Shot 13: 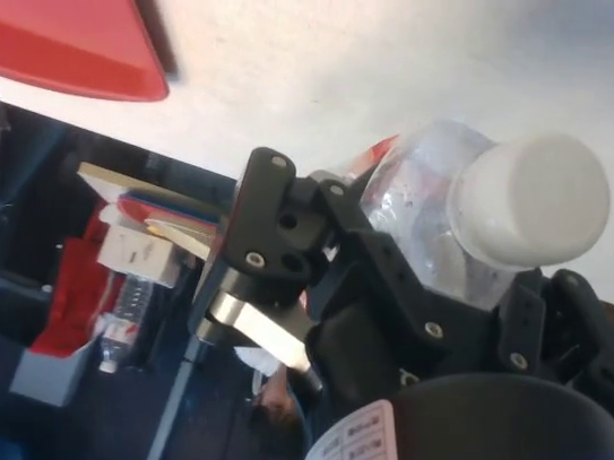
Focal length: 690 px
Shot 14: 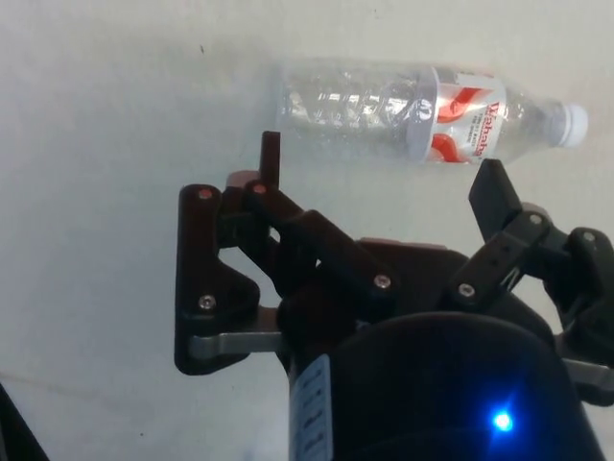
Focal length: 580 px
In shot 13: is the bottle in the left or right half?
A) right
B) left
B
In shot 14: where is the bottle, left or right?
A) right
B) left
A
